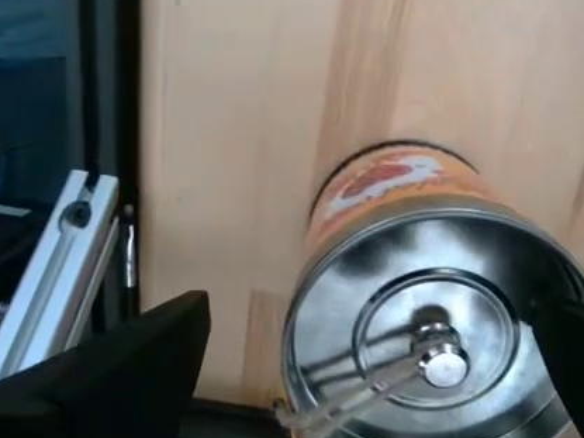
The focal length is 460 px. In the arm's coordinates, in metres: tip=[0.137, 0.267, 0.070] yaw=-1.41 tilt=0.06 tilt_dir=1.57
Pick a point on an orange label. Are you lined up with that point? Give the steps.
Orange label: pixel (403, 172)
Spot straight below the gripper: (378, 309)
Error right in the image ≈ 0.007 m
Error up in the image ≈ 0.026 m
Image right, in the arm's axes = (cos(yaw), sin(yaw)) = (cos(-1.41), sin(-1.41)) = (0.160, -0.987)
Image up, in the arm's axes = (-sin(yaw), cos(yaw)) = (0.987, 0.160)
Move = error right * image right + error up * image up = 0.007 * (0.160, -0.987) + 0.026 * (0.987, 0.160) = (0.027, -0.003) m
Goal = tip + move = (0.137, 0.267) + (0.027, -0.003) = (0.164, 0.264) m
Distance to move = sqrt(0.027^2 + (-0.003)^2) = 0.027 m
Lined up (within 0.02 m)? 0.027 >= 0.02, so no
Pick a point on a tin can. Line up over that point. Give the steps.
Tin can: pixel (428, 259)
Spot straight below the gripper: (378, 309)
Error right in the image ≈ 0.011 m
Error up in the image ≈ 0.012 m
Image right, in the arm's axes = (cos(yaw), sin(yaw)) = (cos(-1.41), sin(-1.41)) = (0.160, -0.987)
Image up, in the arm's axes = (-sin(yaw), cos(yaw)) = (0.987, 0.160)
Move = error right * image right + error up * image up = 0.011 * (0.160, -0.987) + 0.012 * (0.987, 0.160) = (0.014, -0.009) m
Goal = tip + move = (0.137, 0.267) + (0.014, -0.009) = (0.151, 0.258) m
Distance to move = sqrt(0.014^2 + (-0.009)^2) = 0.017 m
Lined up before the move (within 0.02 m)? 0.017 < 0.02, so yes
